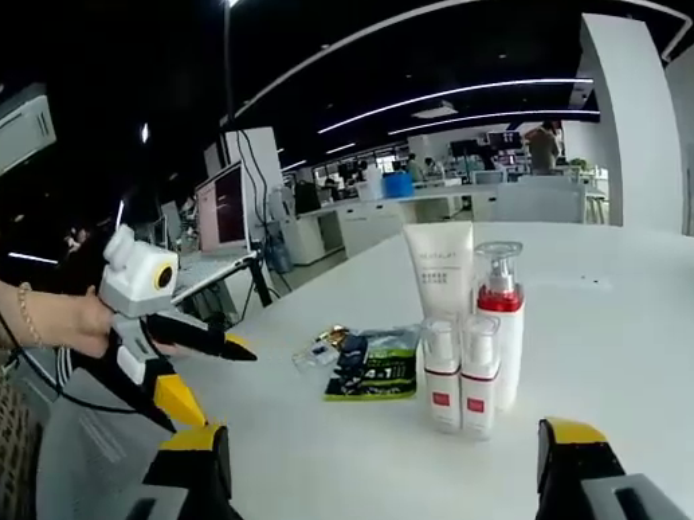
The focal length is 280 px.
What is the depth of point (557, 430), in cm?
8.2
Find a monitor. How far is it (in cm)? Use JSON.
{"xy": [222, 223], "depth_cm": 66.9}
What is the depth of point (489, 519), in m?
0.15
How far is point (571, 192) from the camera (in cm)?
92.7
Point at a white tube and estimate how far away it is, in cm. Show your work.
Location: (440, 246)
Edges: (415, 270), (471, 270)
Span in pixels = 471 - 415 = 56 px
Physical span ≈ 4.9 cm
Distance = focal length · physical span / span in pixels = 280 · 4.9 / 56 = 24.5 cm
